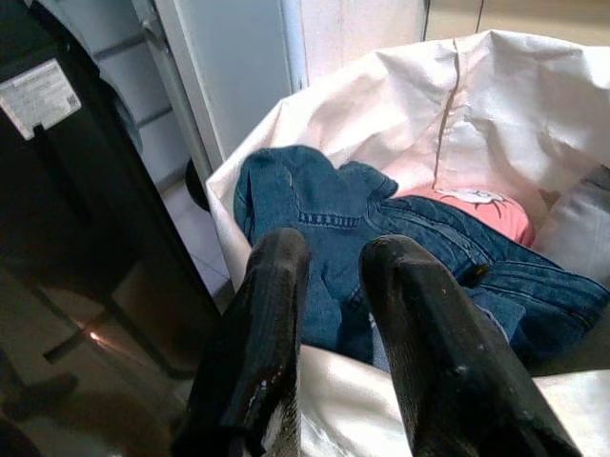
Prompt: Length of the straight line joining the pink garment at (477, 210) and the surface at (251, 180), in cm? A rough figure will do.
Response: Around 25 cm

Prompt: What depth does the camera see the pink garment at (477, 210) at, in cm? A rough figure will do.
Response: Around 39 cm

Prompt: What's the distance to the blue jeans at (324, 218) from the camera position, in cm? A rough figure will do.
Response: Around 28 cm

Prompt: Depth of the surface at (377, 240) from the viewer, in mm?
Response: Around 96 mm

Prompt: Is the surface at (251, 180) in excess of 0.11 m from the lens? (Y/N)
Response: Y

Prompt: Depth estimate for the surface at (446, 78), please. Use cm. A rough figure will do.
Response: Around 35 cm

